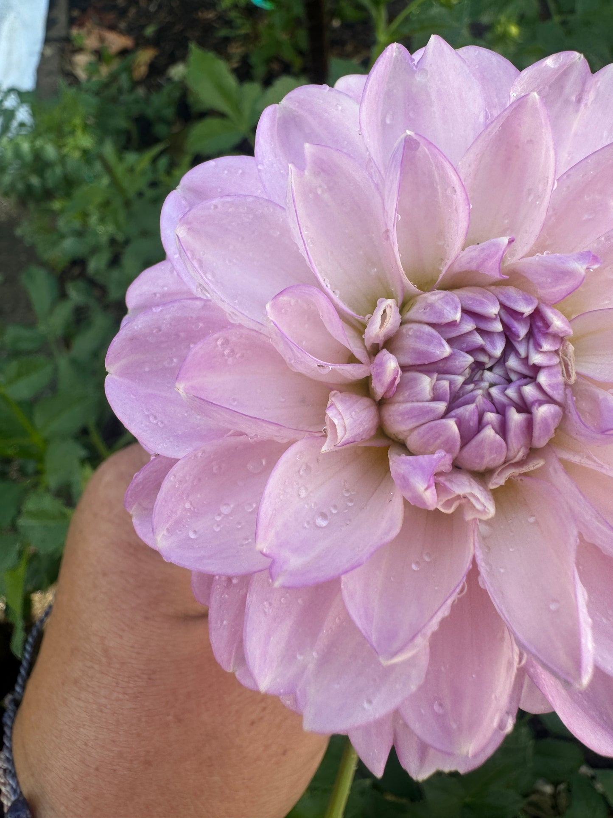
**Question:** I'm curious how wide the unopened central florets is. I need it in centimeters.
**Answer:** 4 cm.

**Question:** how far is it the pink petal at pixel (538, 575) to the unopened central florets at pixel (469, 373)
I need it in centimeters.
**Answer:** 4 cm.

